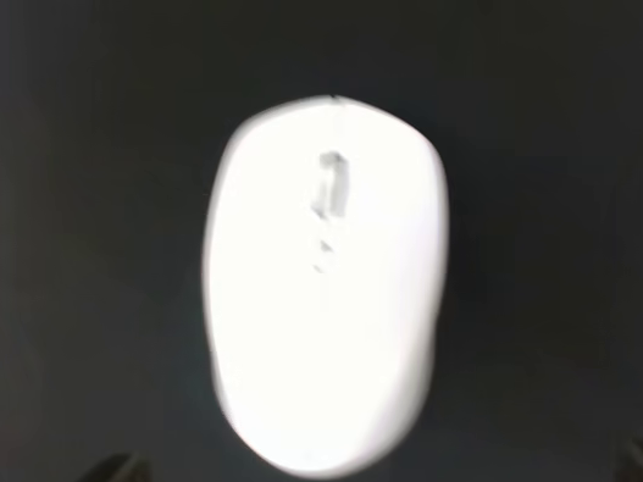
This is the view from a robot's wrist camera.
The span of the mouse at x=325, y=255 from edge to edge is 7 cm.
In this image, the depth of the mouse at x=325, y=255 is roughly 20 cm.
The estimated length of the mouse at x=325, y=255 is 11 cm.
